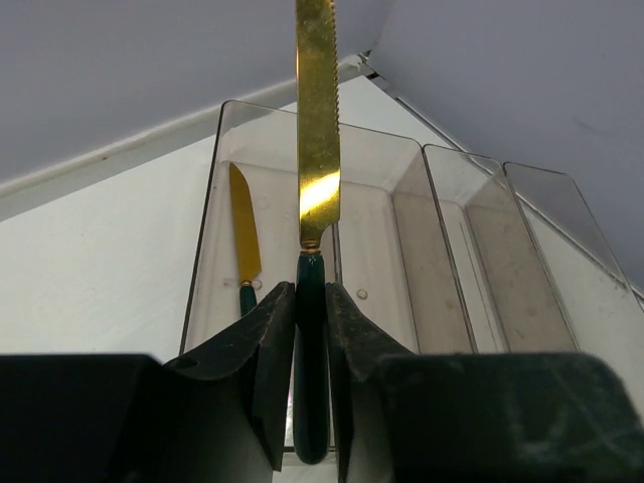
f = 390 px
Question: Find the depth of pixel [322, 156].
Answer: About 143 mm.

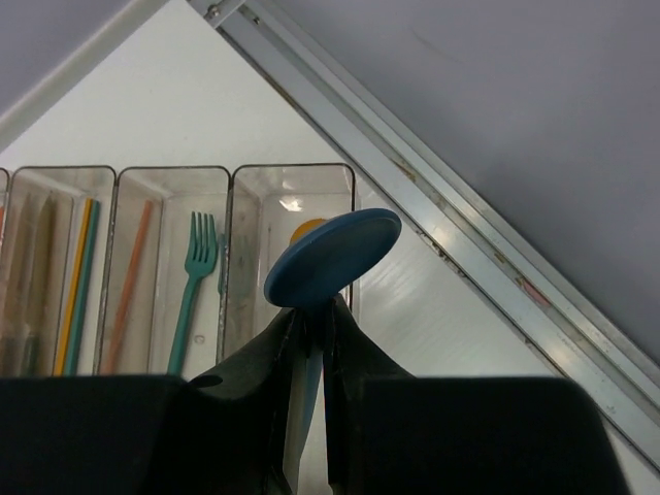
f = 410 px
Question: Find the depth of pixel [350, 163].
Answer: About 328 mm.

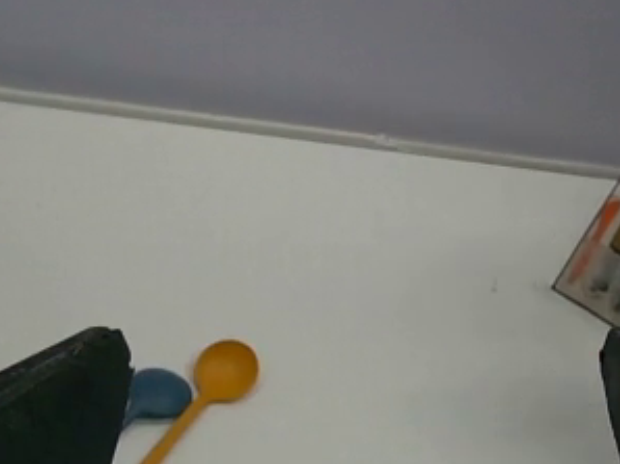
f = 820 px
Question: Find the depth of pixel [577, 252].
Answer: About 752 mm.

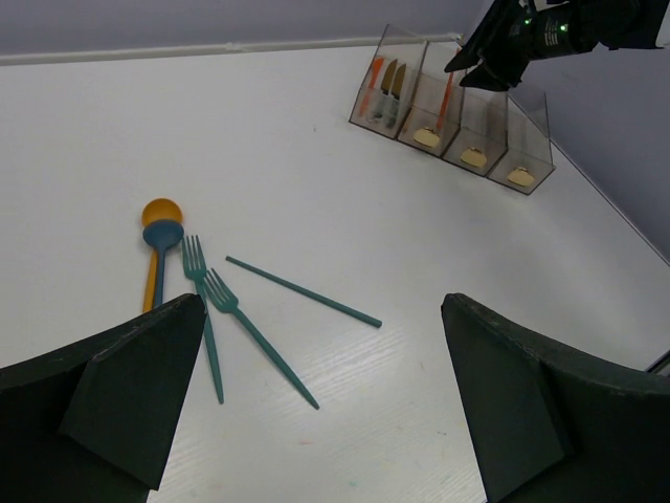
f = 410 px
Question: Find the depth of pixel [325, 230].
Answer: About 512 mm.

